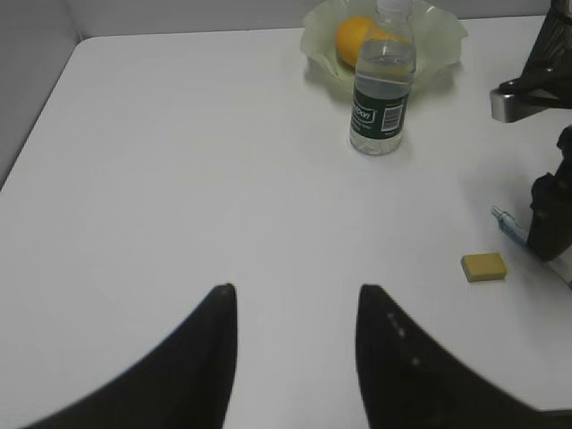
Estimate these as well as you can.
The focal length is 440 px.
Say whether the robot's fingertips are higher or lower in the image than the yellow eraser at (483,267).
lower
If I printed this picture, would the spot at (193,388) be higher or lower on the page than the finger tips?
lower
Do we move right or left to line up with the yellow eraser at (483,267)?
right
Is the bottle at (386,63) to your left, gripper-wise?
nope
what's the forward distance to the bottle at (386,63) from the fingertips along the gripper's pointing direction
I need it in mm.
339
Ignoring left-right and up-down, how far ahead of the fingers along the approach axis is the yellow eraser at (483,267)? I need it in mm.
239
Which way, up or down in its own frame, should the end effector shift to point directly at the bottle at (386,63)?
up
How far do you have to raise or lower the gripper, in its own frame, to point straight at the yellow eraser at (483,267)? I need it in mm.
down: 117
